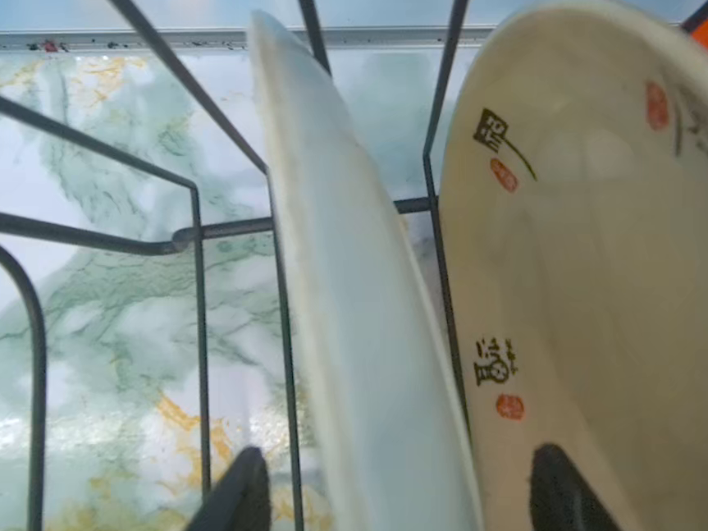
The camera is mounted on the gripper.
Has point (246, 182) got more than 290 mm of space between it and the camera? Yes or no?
no
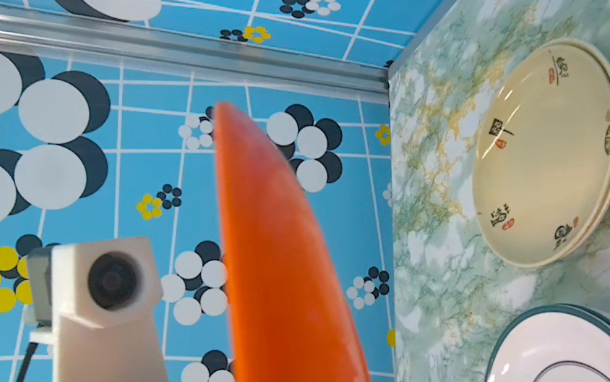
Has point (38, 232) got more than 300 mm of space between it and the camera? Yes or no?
yes
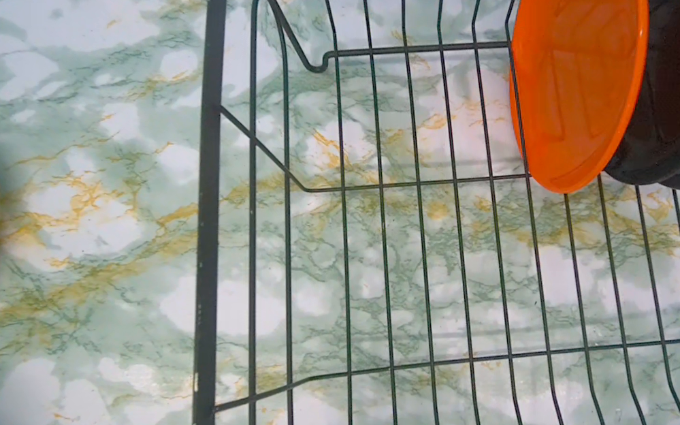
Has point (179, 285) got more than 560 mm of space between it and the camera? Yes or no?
no
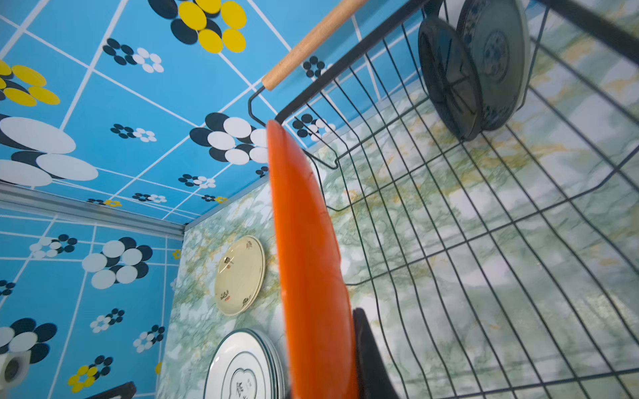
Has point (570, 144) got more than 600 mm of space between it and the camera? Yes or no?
no
